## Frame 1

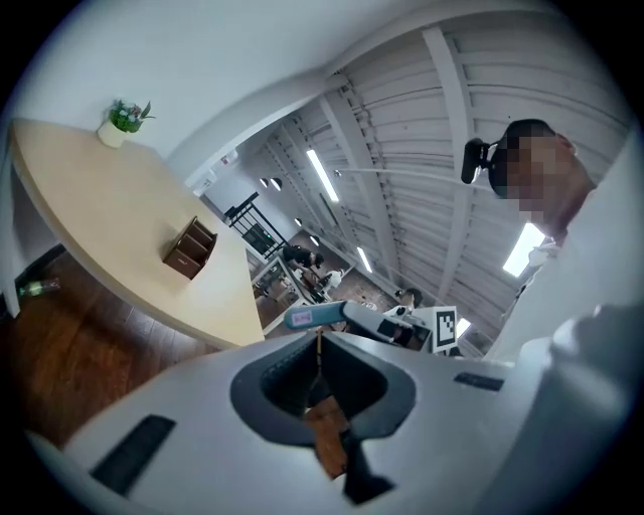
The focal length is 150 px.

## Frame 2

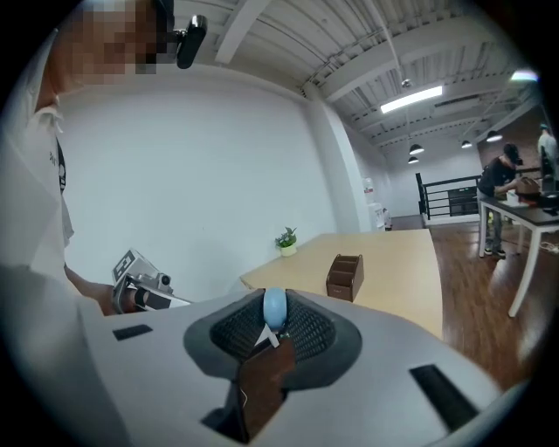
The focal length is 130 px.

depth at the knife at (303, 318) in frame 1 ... 0.19 meters
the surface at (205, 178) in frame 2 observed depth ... 0.79 meters
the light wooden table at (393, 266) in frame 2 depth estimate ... 0.47 meters
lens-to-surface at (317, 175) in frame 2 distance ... 1.52 meters
